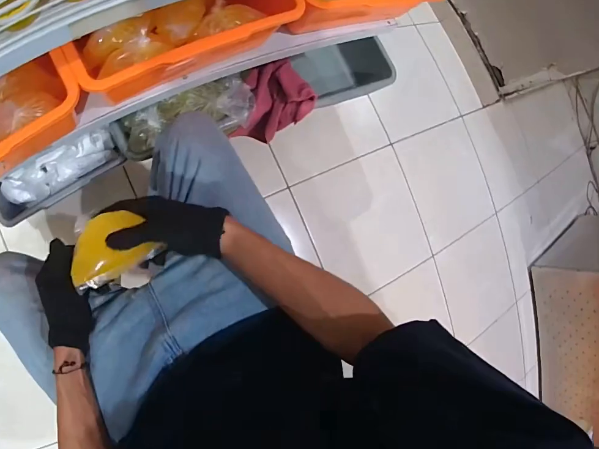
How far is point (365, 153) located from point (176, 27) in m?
0.85

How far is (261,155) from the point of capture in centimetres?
105.9

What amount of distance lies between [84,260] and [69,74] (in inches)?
8.66

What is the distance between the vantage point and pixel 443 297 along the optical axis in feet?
4.12

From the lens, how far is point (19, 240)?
0.79 metres

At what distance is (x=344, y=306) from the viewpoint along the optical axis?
1.302 ft

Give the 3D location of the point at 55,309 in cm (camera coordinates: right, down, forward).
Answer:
(-29.5, 10.3, 38.1)

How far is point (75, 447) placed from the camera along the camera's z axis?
0.32 m

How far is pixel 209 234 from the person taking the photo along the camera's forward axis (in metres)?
0.46

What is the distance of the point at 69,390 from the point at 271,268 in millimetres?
277

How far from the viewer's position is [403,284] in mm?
1193

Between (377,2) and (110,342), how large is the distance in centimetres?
63.3

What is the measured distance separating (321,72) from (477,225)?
2.721 feet

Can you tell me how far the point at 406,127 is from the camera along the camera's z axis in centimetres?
124.2

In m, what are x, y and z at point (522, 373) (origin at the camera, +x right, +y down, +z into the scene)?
(1.064, 0.636, 1.412)

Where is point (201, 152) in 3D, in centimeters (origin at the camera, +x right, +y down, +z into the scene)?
(-13.3, -10.2, 50.6)

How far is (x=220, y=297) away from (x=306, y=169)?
71.2 cm

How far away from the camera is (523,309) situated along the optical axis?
143.7 centimetres
